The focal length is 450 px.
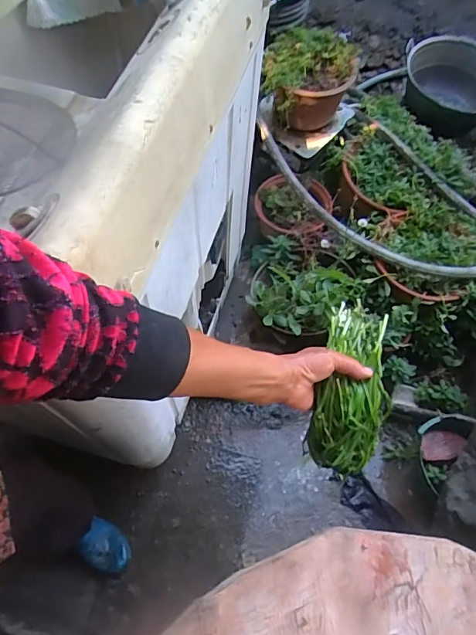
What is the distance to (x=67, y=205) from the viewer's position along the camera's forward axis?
1.298 ft

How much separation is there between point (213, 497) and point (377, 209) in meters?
0.92

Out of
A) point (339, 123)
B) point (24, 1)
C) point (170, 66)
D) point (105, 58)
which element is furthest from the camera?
point (339, 123)

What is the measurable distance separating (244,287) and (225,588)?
40.26 inches

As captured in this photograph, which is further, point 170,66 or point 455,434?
point 455,434

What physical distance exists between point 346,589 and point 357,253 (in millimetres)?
933

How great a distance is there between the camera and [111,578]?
108.2cm

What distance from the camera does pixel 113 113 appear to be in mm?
469

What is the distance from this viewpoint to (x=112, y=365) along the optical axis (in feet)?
1.11

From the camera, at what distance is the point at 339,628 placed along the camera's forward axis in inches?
18.63

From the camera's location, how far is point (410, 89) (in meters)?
1.68

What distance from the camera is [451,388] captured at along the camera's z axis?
4.073 ft

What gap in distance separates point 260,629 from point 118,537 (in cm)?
73.4

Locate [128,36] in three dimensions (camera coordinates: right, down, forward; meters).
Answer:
(-0.215, -0.552, 0.877)

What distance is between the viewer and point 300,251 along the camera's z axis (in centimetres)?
133.3

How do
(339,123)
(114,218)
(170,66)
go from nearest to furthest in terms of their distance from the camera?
(114,218), (170,66), (339,123)

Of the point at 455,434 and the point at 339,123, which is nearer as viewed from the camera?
the point at 455,434

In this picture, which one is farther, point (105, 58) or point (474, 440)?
point (474, 440)

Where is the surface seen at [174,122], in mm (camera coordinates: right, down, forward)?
(-69, -212, 486)

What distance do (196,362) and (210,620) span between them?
286 millimetres

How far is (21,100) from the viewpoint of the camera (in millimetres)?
495

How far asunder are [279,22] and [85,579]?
1646 mm

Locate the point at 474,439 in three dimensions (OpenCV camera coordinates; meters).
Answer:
(0.551, 0.284, 1.042)
